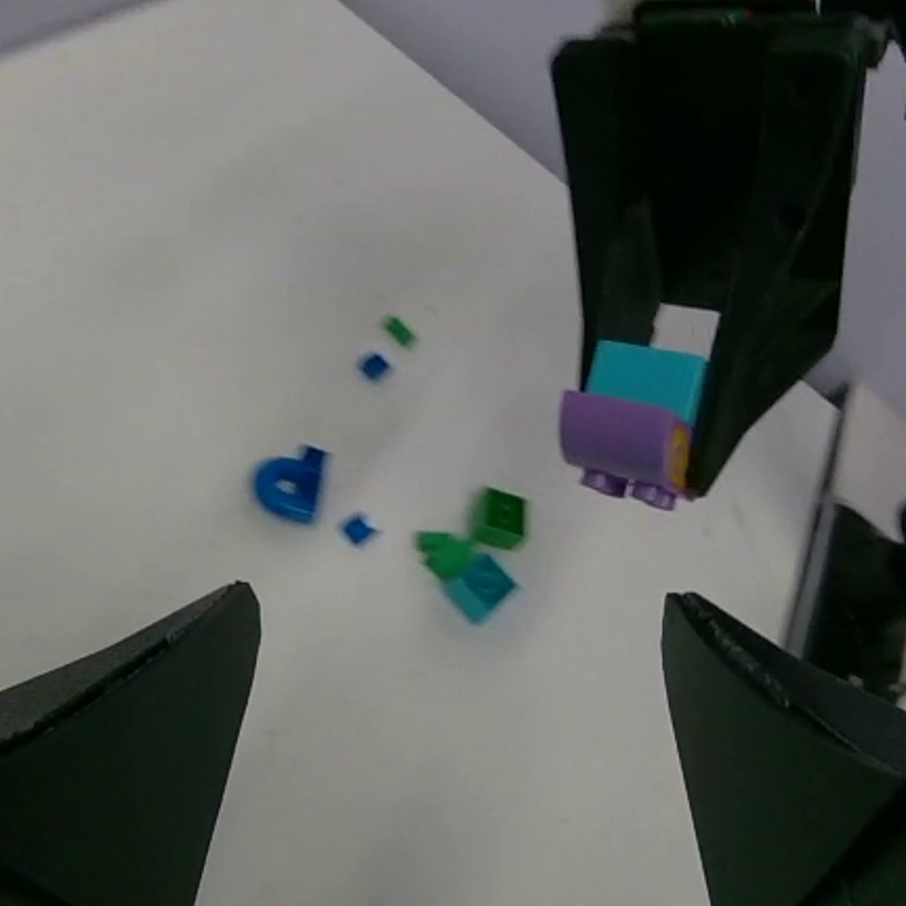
- Which lateral direction increases the gripper's distance from the teal brick at x=663, y=377?
- left
- Is the green brick at x=499, y=511 supposed to come closer to the camera or go farther from the camera to get to the teal brick at x=663, y=377?
- closer
- Which direction, right or left, would a robot push the green brick at x=499, y=511 to get it to the teal brick at x=663, y=377?
- right
